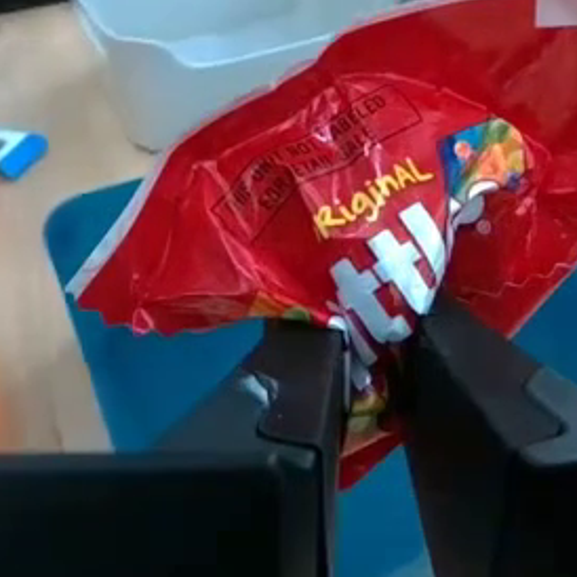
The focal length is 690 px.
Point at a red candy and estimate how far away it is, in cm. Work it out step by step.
Pixel: (418, 152)
Edge pixels: (296, 74), (528, 315)
Apparent size = sqrt((528 - 296)^2 + (315 - 74)^2) = 335 px
Physical size ≈ 5.2 cm
Distance = focal length * physical size / apparent size = 690 * 5.2 / 335 = 10.7 cm
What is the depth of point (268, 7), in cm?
53.5
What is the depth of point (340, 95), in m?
0.101
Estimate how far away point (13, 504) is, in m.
0.034
